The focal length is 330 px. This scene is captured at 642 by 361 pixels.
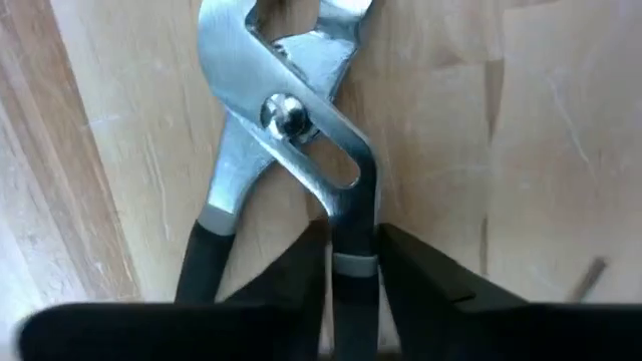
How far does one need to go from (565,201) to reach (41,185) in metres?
0.164

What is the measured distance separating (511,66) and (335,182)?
0.058 m

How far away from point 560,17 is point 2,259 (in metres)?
0.191

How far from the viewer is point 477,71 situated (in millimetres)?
90

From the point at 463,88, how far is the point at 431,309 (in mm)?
61

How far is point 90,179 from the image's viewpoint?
10.3 cm

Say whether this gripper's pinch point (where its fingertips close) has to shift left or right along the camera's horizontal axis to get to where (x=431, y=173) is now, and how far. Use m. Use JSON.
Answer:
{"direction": "right", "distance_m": 0.022}

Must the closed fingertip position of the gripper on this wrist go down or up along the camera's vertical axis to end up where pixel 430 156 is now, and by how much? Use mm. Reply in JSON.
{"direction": "up", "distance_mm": 26}

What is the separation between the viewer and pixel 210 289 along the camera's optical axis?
103 millimetres

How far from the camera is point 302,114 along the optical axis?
0.276 feet

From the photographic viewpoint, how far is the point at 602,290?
0.107 m

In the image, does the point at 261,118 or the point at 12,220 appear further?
the point at 12,220

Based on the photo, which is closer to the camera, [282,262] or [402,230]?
[282,262]

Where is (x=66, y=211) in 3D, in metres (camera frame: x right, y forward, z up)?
(-0.085, 0.106, -0.009)

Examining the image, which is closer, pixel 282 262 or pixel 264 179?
pixel 282 262

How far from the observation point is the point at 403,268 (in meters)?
0.081

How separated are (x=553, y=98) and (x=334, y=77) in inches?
2.46

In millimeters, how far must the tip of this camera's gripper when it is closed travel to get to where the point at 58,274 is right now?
105

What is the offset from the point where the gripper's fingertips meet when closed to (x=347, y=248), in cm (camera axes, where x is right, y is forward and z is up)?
(-0.4, -1.9, 0.0)

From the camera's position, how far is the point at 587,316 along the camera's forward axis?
1.37 inches

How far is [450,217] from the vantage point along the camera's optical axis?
0.102 meters

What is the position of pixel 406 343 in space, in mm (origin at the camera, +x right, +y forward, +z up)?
(21, 81, -40)

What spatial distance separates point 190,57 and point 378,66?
0.053m

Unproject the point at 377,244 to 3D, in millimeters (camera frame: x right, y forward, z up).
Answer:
(15, 91, -17)

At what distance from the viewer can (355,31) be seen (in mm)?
82
